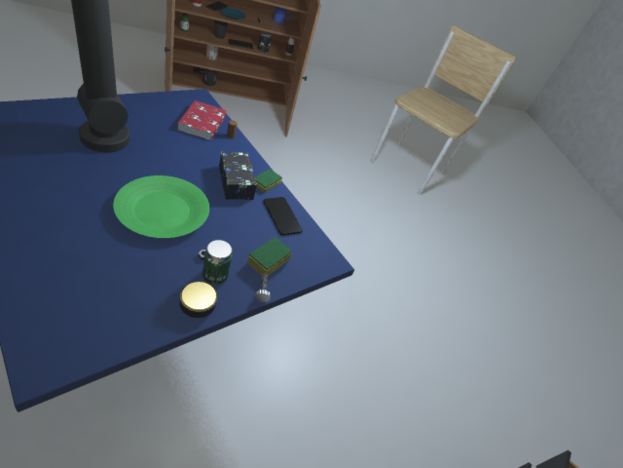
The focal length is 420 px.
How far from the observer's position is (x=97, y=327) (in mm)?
903

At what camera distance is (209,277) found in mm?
1035

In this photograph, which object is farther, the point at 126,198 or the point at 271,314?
the point at 271,314

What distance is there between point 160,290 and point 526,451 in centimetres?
154.3

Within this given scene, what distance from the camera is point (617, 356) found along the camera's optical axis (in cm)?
215.4

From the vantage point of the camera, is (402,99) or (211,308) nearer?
(211,308)

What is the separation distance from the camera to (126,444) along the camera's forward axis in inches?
51.44

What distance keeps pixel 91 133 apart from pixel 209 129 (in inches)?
14.68

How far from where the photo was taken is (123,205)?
1140mm

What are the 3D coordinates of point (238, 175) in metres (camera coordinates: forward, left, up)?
(1.286, 0.222, 0.180)

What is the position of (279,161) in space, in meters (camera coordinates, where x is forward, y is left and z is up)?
(2.548, 0.192, 0.440)

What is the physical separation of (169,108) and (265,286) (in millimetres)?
858

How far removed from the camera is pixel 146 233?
108.7cm

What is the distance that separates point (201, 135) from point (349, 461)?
4.065 feet

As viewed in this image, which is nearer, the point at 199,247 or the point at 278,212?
the point at 199,247

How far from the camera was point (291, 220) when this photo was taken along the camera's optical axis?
128.4 centimetres

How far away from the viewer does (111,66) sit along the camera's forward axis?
1153 millimetres

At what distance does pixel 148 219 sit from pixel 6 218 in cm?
32.5

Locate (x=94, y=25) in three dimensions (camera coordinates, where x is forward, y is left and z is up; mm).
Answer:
(1051, 541, 520)

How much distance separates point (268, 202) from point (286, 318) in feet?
2.147

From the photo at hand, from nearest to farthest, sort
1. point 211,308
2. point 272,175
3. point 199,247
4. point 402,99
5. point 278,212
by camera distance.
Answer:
1. point 211,308
2. point 199,247
3. point 278,212
4. point 272,175
5. point 402,99

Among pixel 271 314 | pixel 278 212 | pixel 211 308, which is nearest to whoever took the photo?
pixel 211 308

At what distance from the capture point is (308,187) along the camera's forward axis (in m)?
2.443
